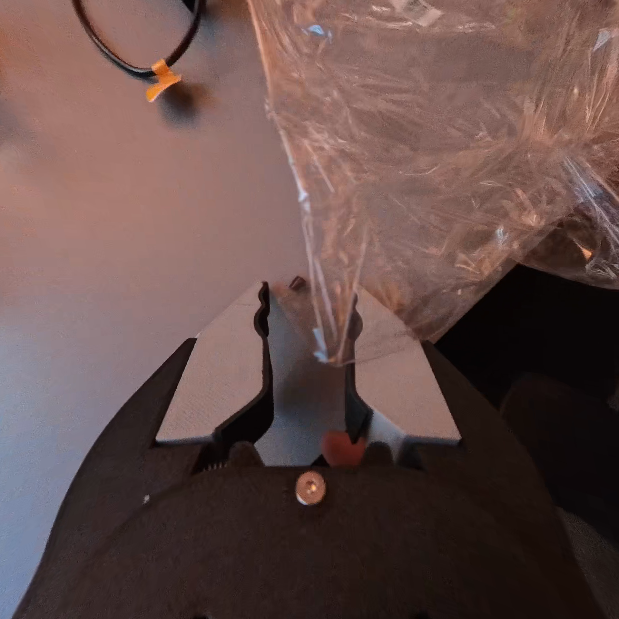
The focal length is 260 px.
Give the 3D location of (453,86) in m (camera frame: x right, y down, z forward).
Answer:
(0.105, -0.163, 0.190)

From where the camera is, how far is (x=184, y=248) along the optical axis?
15.8 cm

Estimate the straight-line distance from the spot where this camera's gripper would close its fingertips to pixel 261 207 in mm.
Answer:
61

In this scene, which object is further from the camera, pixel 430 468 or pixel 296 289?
pixel 296 289

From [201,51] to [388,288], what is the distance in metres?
0.22

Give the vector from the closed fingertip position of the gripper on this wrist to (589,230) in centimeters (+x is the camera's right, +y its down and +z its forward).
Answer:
(18.7, -3.9, 2.0)

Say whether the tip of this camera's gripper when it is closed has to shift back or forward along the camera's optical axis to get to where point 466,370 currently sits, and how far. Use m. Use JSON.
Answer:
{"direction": "forward", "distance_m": 0.054}

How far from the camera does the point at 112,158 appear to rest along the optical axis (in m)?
0.17

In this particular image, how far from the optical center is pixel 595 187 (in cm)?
17.6

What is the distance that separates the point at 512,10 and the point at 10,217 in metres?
0.39

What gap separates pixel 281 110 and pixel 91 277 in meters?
0.17

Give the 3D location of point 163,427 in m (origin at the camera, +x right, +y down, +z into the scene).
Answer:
(-0.036, 0.029, 0.064)

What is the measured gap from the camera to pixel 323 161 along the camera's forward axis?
176 mm

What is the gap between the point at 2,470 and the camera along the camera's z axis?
0.413 feet

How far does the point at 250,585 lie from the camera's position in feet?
0.13

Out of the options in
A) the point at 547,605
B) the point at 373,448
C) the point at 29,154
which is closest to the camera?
the point at 547,605

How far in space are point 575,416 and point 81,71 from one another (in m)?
0.46

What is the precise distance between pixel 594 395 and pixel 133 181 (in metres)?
0.40

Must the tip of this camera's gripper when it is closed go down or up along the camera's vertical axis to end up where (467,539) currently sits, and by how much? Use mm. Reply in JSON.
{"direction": "down", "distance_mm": 53}

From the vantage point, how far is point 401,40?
0.20m

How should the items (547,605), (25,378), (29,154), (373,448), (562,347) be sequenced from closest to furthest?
(547,605) → (373,448) → (25,378) → (29,154) → (562,347)

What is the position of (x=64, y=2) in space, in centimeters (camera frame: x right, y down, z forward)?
(-18.5, -23.2, 19.7)

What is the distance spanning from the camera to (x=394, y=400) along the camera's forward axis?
7.1 cm

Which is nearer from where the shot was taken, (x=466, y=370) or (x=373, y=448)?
(x=373, y=448)

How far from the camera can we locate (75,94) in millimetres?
178

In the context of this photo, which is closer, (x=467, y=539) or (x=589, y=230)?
(x=467, y=539)

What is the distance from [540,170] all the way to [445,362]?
0.614 feet
